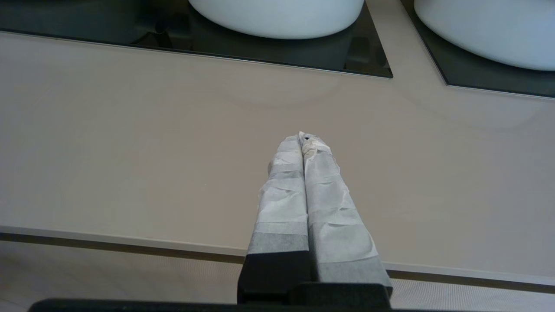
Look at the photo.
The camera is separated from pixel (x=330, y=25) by 445 mm.
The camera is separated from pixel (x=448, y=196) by 290 mm.
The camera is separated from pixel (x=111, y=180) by 274 mm.
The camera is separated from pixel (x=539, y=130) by 367 mm.
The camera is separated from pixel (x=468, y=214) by 279 mm.
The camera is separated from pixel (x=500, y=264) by 249 mm.
